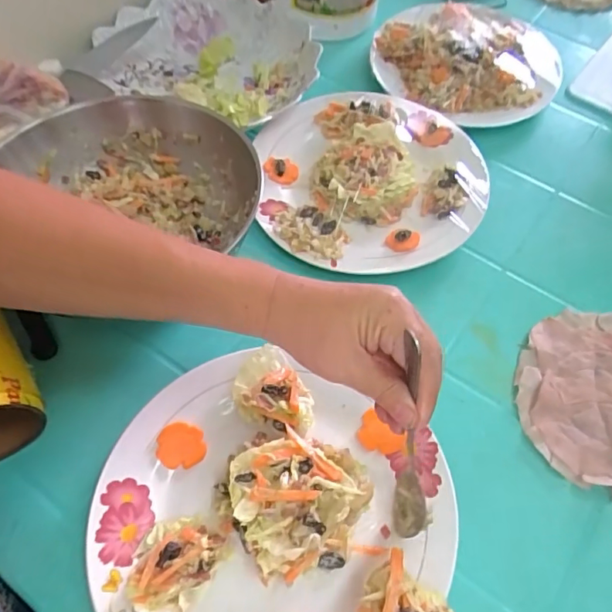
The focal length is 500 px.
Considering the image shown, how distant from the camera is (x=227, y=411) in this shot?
1.335 ft

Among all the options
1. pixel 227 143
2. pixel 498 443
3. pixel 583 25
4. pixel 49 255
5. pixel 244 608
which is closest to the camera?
pixel 49 255

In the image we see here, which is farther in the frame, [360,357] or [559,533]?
[559,533]

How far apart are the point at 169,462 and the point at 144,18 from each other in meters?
0.53

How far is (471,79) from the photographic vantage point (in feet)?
1.96

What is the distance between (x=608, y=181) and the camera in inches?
22.53

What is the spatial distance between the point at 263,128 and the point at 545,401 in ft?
1.33

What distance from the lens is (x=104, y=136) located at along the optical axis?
51.8cm

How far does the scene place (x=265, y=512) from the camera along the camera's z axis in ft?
1.09

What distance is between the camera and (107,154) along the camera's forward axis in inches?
20.82

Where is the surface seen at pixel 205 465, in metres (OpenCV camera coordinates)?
(-0.078, 0.124, 0.391)

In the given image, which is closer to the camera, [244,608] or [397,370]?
[397,370]

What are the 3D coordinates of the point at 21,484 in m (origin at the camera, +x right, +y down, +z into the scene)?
(-0.219, 0.138, 0.399)

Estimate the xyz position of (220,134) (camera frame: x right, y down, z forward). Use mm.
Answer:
(-79, -161, 492)

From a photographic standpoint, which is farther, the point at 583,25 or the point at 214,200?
the point at 583,25

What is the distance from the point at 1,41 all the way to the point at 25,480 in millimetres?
487

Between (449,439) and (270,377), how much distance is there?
0.16 meters

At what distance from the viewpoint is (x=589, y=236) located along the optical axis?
52.7 centimetres

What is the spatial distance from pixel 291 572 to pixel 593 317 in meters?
0.35

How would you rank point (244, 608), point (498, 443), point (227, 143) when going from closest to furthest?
1. point (244, 608)
2. point (498, 443)
3. point (227, 143)

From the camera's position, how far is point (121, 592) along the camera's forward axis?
1.100 feet

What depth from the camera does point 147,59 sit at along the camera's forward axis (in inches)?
25.65

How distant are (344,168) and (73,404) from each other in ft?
1.11
